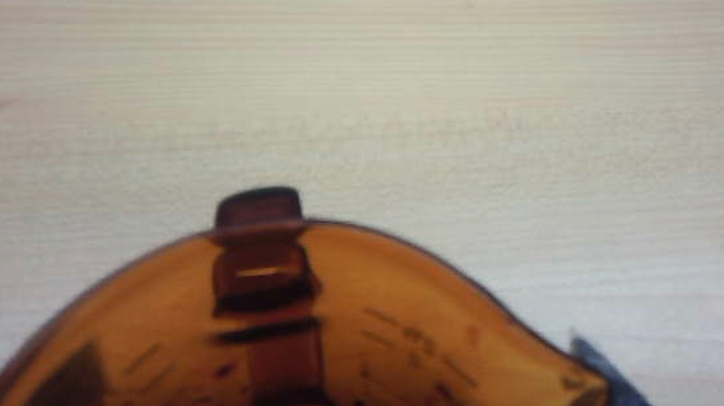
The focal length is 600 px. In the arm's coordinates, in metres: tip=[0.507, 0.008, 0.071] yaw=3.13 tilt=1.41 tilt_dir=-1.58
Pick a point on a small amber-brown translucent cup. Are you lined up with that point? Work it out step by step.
Small amber-brown translucent cup: at (339, 299)
Where the gripper would land if lowered vertically: (334, 350)
Offset right in the picture ≈ 0.002 m
Offset up in the picture ≈ -0.004 m
Picture right, in the arm's axes = (cos(yaw), sin(yaw)) = (cos(3.13), sin(3.13)) = (-1.000, 0.012)
Picture up, in the arm's axes = (-sin(yaw), cos(yaw)) = (-0.012, -1.000)
Move = offset right * picture right + offset up * picture up = 0.002 * (-1.000, 0.012) + (-0.004) * (-0.012, -1.000) = (-0.002, 0.004) m
Target = tip + move = (0.507, 0.008) + (-0.002, 0.004) = (0.505, 0.012) m
Length of the move = sqrt((-0.002)^2 + 0.004^2) = 0.004 m
Lined up (within 0.02 m)? 0.004 < 0.02, so yes
